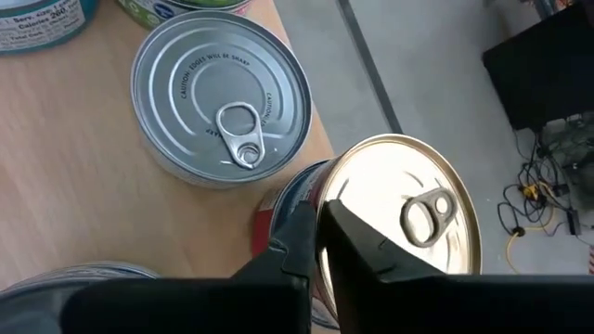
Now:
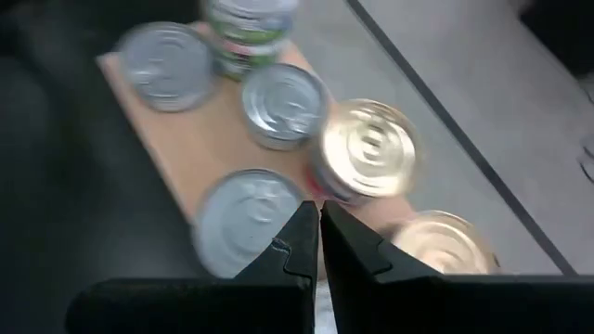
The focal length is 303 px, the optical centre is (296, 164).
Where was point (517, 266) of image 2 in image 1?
hidden
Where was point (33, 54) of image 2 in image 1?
out of view
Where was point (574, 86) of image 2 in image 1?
[510, 137]
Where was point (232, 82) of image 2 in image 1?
[134, 23]
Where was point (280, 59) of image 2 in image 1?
[240, 13]
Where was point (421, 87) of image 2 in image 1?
[384, 101]
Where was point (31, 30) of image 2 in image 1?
out of view
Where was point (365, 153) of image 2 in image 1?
hidden
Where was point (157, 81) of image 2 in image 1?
out of view
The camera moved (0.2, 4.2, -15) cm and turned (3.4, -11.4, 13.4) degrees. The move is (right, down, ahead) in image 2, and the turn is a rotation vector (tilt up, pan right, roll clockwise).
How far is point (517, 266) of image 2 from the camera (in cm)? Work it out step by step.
Match in image 1: hidden, so can't triangulate
Depth ≈ 135.8 cm
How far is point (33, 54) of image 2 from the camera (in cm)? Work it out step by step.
Match in image 1: out of view, so can't triangulate
Depth ≈ 44.5 cm
